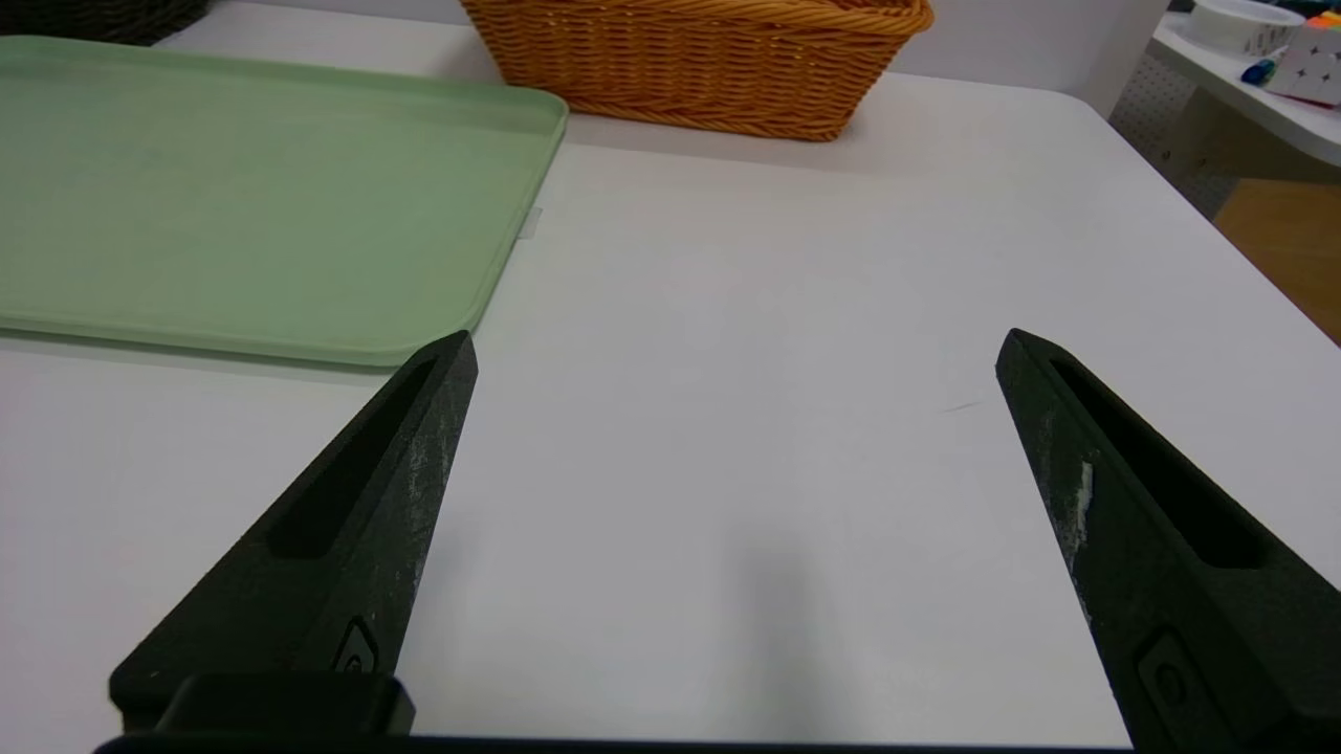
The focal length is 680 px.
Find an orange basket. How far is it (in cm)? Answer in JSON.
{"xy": [747, 66], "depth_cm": 40.3}
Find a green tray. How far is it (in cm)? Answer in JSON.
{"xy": [263, 207], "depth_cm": 32.4}
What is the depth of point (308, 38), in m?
0.504
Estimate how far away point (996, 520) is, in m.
0.229
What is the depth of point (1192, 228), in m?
0.401
